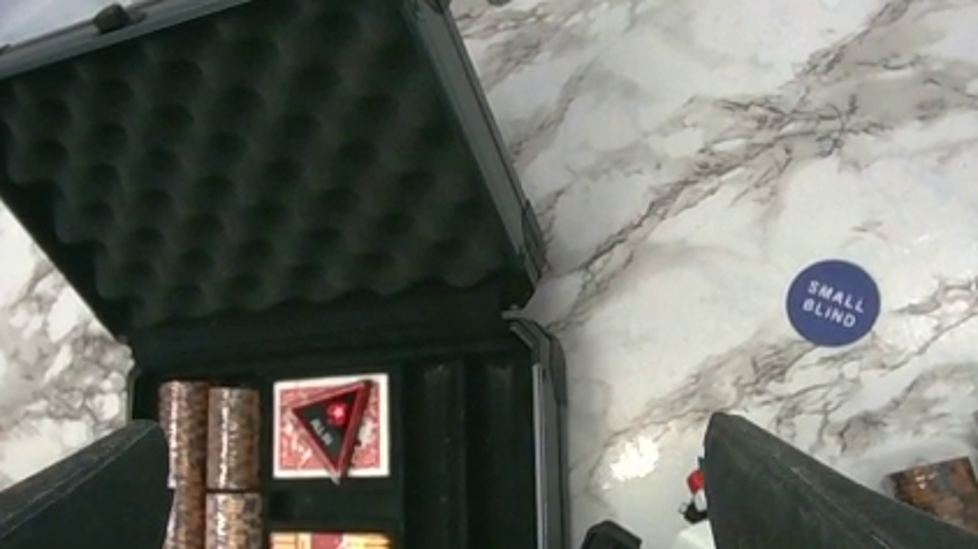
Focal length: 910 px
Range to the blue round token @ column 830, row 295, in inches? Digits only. 20
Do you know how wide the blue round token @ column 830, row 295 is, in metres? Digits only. 0.05
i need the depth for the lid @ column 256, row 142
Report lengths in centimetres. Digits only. 51
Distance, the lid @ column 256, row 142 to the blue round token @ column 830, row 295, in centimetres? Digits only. 33
